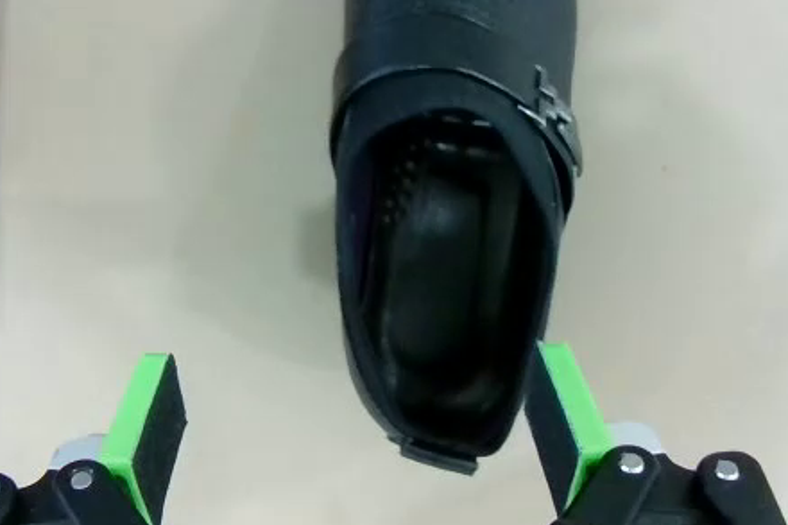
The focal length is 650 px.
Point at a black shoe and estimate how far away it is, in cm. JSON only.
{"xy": [455, 147], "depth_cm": 18.8}
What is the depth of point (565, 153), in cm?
19.2
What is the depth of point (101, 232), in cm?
29.9
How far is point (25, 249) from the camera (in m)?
0.307
